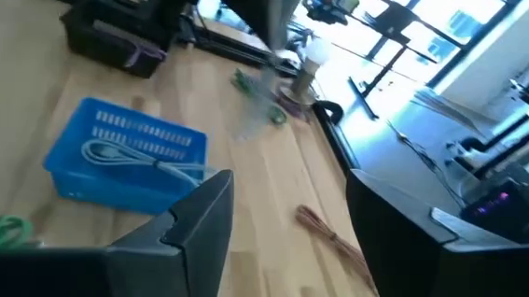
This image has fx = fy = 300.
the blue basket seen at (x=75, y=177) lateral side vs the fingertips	left
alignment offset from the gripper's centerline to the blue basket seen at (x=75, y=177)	left 19.7 cm; down 9.1 cm
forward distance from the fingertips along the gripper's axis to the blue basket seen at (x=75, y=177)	16.1 cm
